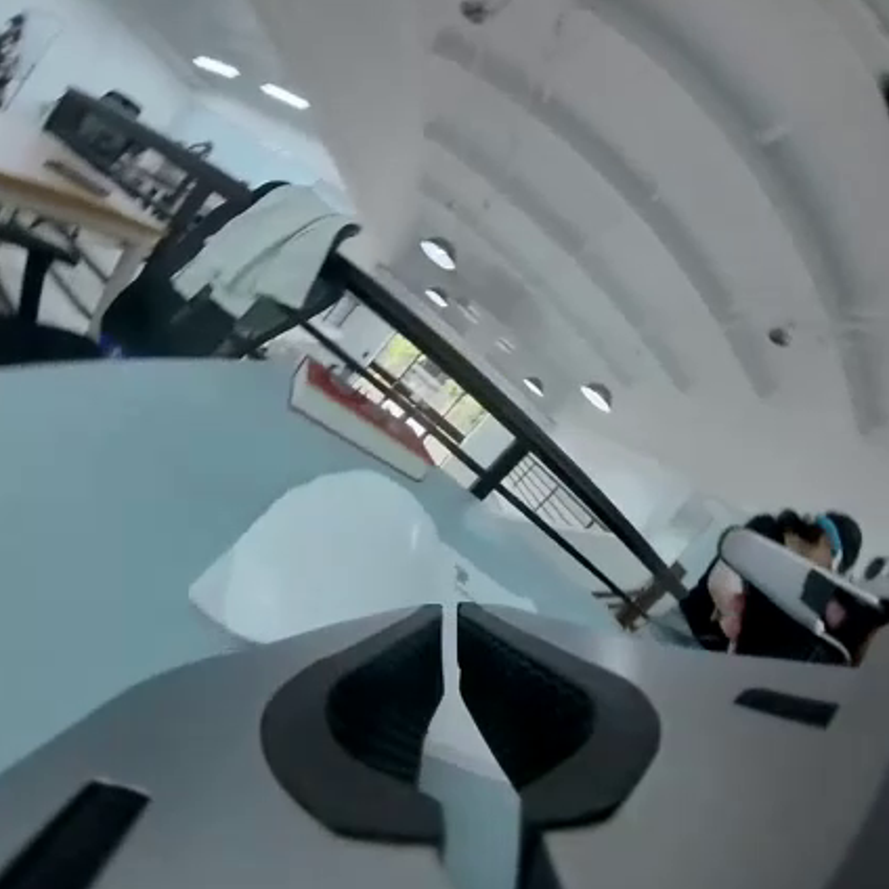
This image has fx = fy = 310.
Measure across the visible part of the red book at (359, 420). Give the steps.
Physical size ≈ 27.6 cm
Opposite edges: (294, 377), (428, 466)
Size in pixels = √((428 - 294)² + (466 - 377)²) = 161 px
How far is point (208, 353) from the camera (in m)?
0.615
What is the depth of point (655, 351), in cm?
430.2
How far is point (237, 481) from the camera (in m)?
0.238
